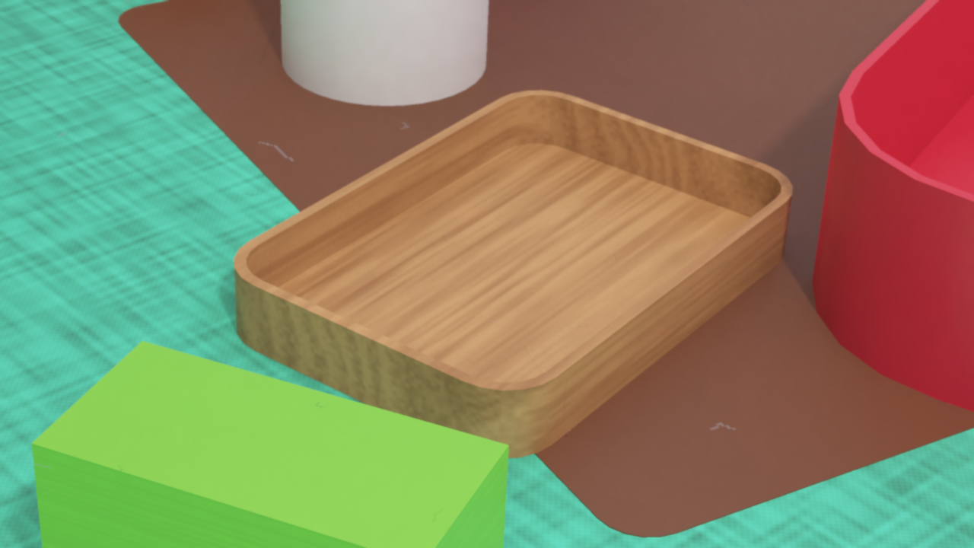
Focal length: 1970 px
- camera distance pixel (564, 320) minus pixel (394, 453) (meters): 0.11
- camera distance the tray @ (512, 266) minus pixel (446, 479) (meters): 0.14
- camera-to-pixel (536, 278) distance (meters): 0.47
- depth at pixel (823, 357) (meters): 0.45
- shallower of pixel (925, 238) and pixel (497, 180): pixel (925, 238)
